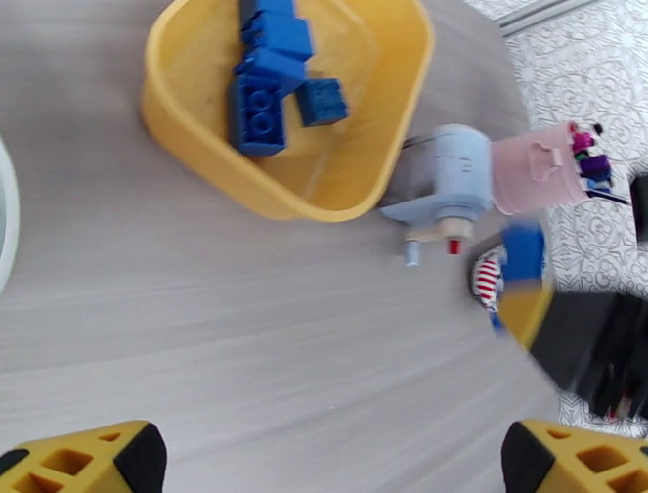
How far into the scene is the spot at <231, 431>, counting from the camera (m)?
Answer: 0.236
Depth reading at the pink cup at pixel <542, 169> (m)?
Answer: 0.378
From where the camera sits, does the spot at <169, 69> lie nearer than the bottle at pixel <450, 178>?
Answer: Yes
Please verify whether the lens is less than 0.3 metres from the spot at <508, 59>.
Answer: No
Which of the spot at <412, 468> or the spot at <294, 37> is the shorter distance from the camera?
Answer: spot at <294, 37>
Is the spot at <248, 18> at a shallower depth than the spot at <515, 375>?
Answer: Yes
